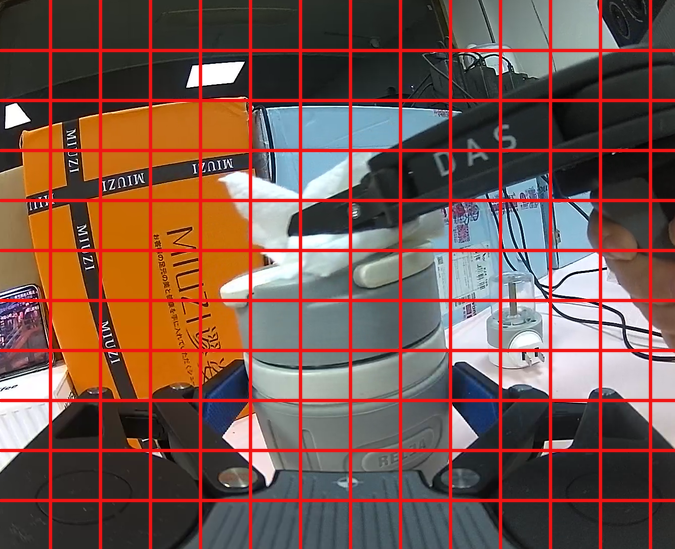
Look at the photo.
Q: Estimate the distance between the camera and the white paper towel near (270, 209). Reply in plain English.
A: It's 0.142m away.
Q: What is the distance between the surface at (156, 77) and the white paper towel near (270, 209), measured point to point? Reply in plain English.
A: Around 3.903m, point to point.
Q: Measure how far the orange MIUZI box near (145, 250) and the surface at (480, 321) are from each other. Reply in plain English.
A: Around 0.396m, point to point.
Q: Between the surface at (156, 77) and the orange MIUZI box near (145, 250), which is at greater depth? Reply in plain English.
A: The surface at (156, 77) is farther.
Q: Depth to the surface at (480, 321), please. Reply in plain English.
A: I'd estimate 0.465m.
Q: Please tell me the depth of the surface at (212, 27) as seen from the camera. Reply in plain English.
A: About 2.563m.
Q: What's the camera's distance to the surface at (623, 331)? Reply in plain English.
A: Its depth is about 0.317m.
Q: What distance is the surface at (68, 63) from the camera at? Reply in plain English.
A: That's 2.187m.
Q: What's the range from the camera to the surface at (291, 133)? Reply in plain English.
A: The depth is 0.349m.
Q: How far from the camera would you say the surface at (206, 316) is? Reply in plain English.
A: Estimated at 0.309m.
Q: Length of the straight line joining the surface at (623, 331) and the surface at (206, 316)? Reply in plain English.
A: Looks like 0.416m.
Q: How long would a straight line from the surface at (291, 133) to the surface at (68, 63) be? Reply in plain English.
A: It comes to 3.295m.
